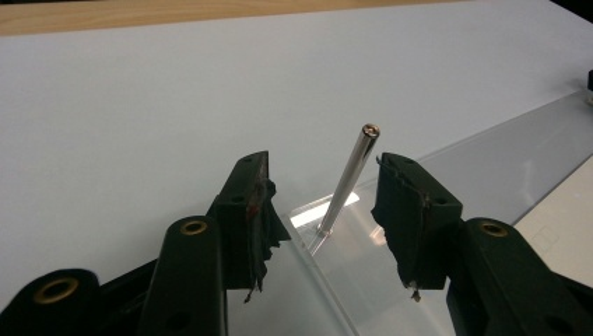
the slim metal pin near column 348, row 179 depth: 4 inches.
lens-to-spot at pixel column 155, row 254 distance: 5 inches.
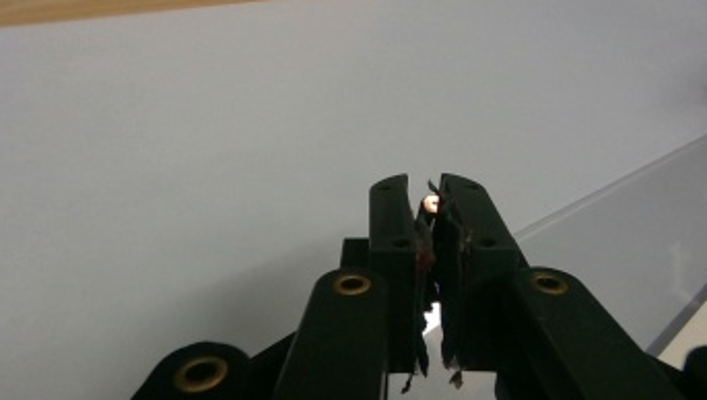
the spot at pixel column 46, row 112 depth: 7 inches.
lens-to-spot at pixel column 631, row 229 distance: 8 inches.
